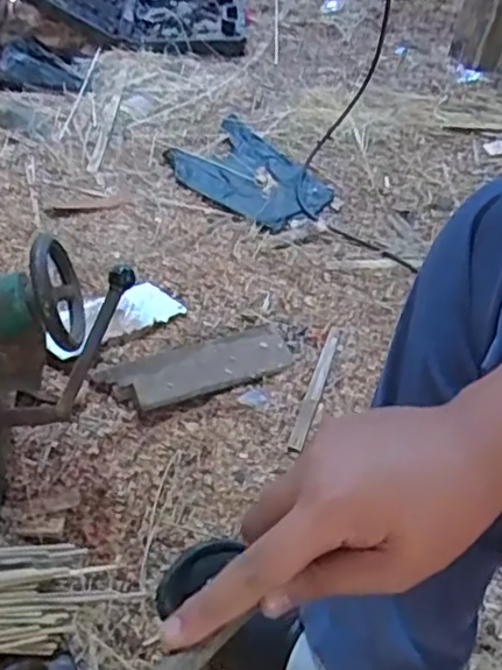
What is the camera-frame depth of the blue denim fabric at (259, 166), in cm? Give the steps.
Opposite edges: (164, 155), (333, 197)
Actual span parallel to the image plane ≈ 32.3 cm
Span in the image = √((333 − 164)² + (197 − 155)²) = 174 px
Focal length ≈ 730 px
Depth = focal length × actual span / span in the image = 730 × 32.3 / 174 = 135.5 cm
